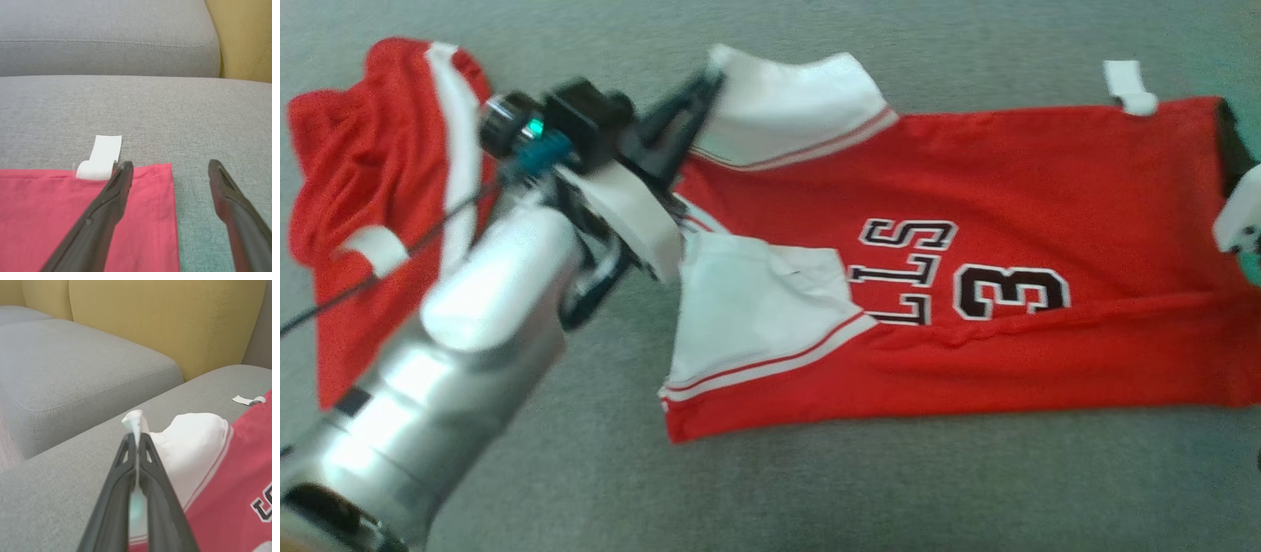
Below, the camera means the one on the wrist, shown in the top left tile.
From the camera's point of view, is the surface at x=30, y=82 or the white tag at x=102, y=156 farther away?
The surface at x=30, y=82

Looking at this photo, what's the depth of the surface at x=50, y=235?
About 0.136 m

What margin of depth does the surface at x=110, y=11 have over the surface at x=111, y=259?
About 0.299 m

